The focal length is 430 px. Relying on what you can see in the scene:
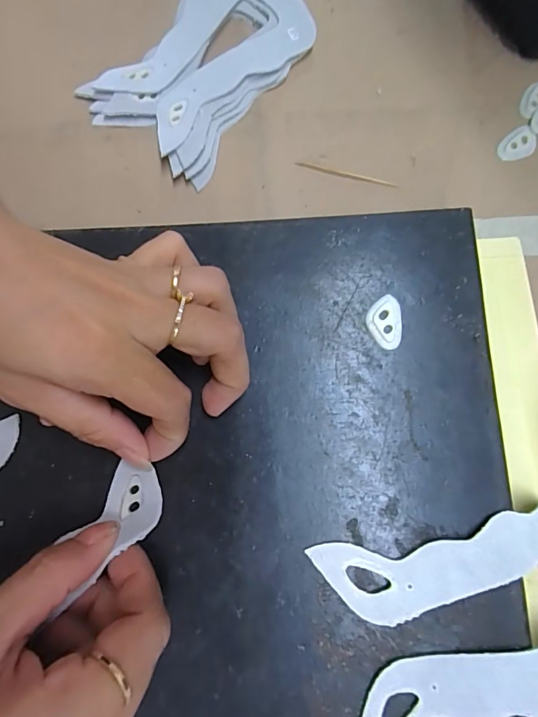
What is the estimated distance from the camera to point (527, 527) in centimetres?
18.9

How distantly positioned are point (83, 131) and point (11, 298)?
15.9 centimetres

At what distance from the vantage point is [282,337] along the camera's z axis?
8.13 inches

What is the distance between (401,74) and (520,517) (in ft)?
0.835

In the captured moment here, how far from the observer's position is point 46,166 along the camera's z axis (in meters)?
0.247

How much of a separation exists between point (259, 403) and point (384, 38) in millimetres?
243

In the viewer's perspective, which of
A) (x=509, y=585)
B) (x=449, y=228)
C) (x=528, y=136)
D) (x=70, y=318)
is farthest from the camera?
(x=528, y=136)

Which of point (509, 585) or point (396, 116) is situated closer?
point (509, 585)

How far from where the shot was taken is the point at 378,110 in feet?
0.820

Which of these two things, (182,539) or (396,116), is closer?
(182,539)

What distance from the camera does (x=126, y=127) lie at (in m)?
0.248

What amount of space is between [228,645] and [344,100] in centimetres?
29.3

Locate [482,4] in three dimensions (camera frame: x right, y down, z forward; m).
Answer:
(0.133, -0.220, 0.253)

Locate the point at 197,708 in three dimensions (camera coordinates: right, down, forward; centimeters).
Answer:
(-2.9, 14.3, 18.3)

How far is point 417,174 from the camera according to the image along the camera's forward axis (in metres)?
0.244

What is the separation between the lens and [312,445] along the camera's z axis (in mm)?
198

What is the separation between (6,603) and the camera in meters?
0.151

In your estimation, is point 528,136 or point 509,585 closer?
point 509,585

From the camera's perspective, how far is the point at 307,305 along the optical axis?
0.207 metres

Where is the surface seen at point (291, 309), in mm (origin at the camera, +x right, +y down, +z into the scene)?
(11, -24, 208)

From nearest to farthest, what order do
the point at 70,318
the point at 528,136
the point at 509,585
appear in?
the point at 70,318, the point at 509,585, the point at 528,136

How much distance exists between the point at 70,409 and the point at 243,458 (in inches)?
3.04

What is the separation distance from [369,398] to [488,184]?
150 millimetres
